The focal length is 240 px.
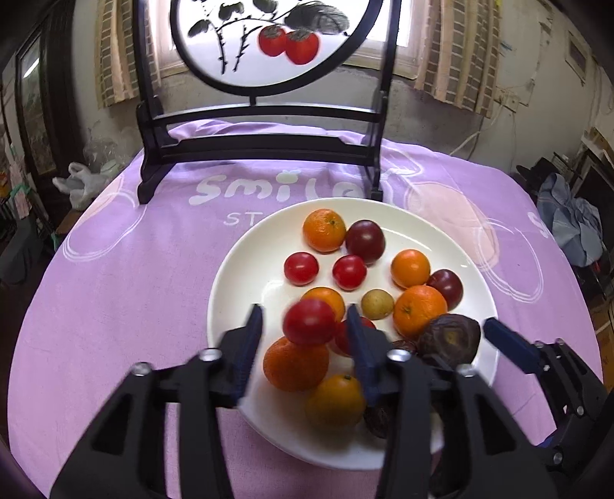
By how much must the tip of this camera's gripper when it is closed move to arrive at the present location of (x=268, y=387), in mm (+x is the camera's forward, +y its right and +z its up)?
(14, -24, -59)

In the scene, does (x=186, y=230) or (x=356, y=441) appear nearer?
(x=356, y=441)

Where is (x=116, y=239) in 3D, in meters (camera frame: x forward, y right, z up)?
(0.236, -0.243, 0.017)

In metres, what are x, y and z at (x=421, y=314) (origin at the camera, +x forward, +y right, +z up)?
(0.154, 0.087, -0.046)

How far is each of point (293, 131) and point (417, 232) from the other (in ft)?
0.98

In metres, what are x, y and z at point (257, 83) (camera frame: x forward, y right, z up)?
(0.239, -0.058, 0.213)

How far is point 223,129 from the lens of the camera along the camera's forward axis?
400mm

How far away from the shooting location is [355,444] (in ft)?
0.37

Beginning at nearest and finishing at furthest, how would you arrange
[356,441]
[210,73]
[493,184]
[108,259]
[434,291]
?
[356,441] → [434,291] → [108,259] → [210,73] → [493,184]

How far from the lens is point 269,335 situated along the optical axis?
180mm

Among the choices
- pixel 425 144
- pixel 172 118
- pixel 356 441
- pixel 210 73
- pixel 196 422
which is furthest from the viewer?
pixel 425 144

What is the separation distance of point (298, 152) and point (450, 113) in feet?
2.82

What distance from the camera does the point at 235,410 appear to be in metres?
0.14

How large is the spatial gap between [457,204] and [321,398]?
330mm

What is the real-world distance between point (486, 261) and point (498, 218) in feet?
0.40

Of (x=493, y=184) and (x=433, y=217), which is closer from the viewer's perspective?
(x=433, y=217)

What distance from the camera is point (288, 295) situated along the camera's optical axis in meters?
0.20

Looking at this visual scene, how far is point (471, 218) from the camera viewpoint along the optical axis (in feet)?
0.93

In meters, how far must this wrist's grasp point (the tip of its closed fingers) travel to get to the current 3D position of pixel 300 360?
0.03

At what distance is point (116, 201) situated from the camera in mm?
280

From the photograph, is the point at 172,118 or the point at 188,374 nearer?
the point at 188,374

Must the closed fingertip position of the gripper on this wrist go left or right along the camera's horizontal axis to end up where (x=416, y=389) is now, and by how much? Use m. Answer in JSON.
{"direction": "right", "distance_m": 0.034}

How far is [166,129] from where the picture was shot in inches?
12.19

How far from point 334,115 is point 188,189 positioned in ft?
0.75

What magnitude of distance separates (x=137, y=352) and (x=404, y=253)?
0.26 metres

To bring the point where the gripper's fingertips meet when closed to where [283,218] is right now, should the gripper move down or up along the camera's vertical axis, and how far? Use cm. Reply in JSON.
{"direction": "up", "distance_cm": 6.9}

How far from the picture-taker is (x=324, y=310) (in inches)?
4.16
